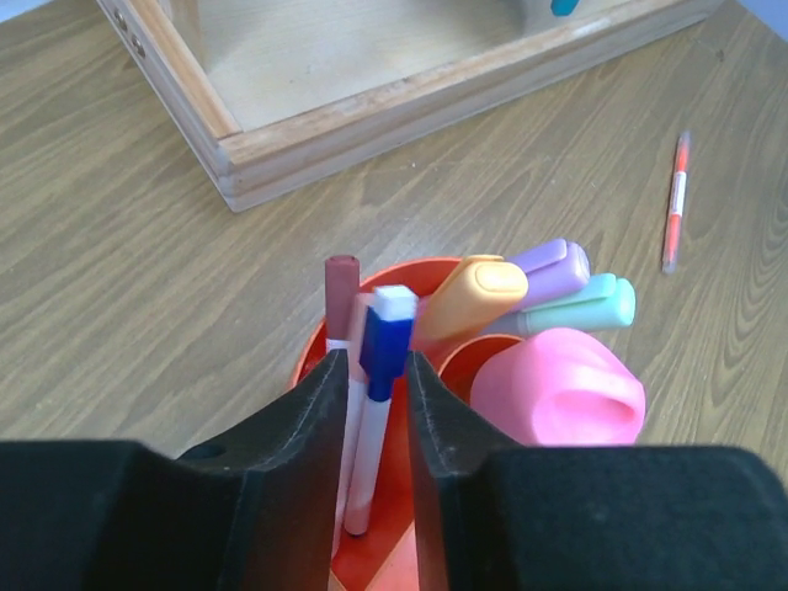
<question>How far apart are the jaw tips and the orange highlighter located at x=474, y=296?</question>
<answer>That's about 37 mm.</answer>
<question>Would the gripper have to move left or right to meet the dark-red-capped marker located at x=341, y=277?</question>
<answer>Pretty sure it's left.</answer>
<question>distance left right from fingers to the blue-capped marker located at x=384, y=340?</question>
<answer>Best guess: 2 mm right.</answer>
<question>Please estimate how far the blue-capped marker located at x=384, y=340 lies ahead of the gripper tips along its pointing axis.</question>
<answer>Around 11 mm forward.</answer>
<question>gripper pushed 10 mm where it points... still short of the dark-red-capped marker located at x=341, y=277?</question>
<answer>Yes.</answer>
